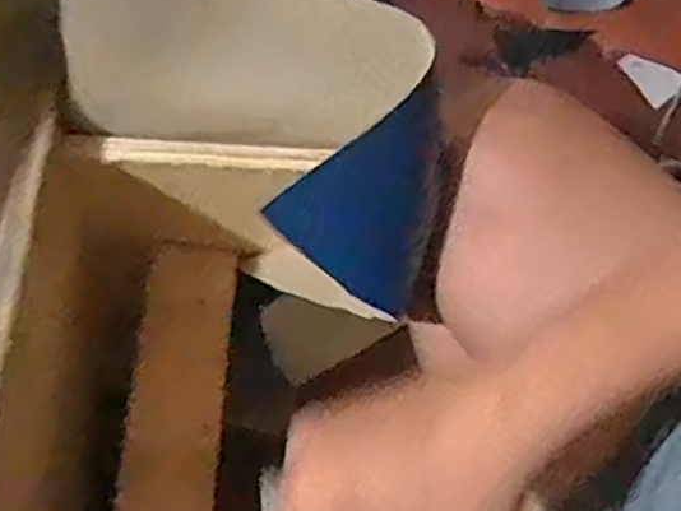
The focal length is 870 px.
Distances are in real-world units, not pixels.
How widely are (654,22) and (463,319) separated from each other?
1.947 ft

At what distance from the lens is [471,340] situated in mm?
486

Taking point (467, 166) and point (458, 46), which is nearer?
point (467, 166)

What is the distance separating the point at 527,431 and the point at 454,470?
3.3 cm

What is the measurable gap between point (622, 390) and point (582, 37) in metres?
0.637

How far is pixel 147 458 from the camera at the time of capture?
563 mm

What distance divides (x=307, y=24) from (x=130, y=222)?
0.228m

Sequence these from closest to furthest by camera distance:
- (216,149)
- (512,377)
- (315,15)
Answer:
(512,377), (315,15), (216,149)

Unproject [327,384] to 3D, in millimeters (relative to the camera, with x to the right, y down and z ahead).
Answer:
(-12, 115, 788)

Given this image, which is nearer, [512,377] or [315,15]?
[512,377]

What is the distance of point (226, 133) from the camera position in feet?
1.584

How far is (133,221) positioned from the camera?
2.000 feet

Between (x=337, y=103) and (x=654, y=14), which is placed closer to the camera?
(x=337, y=103)

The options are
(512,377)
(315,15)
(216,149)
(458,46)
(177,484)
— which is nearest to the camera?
(512,377)

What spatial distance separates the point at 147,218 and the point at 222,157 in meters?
0.139

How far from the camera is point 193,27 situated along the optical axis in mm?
450

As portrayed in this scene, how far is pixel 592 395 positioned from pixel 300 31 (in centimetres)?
23.4

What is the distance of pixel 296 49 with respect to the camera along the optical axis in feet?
1.491

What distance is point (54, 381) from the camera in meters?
0.603

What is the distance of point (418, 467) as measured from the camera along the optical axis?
0.331 meters

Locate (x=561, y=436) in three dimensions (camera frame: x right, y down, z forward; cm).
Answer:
(8.6, 7.0, 33.8)

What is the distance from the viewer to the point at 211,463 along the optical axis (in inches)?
22.19

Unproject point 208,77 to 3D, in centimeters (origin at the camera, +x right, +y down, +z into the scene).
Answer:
(-7.0, -9.5, 46.5)
